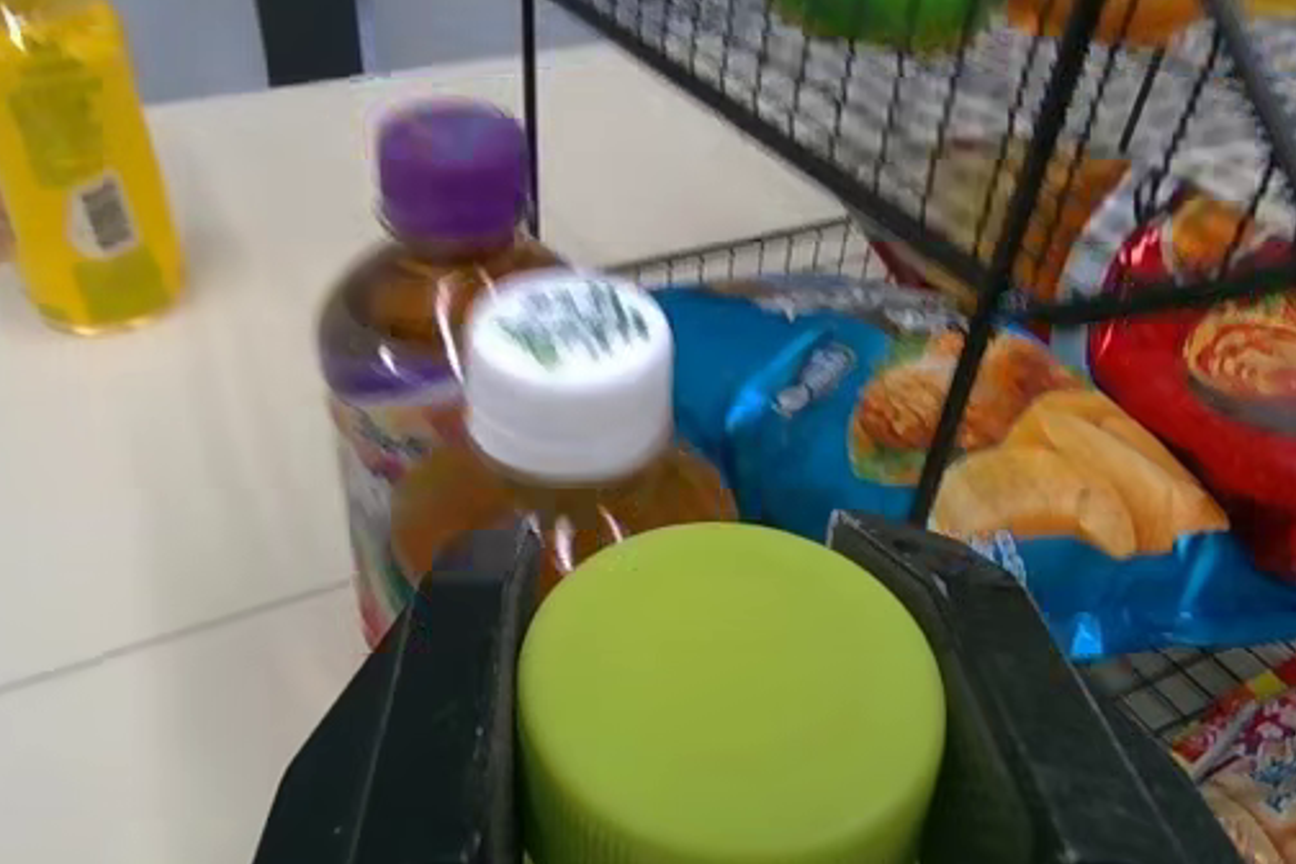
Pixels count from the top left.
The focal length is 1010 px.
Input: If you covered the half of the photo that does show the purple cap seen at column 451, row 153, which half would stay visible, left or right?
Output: Right.
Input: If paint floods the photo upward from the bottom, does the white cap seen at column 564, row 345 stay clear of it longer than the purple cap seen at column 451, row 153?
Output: No.
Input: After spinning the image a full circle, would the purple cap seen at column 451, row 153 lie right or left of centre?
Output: Left.
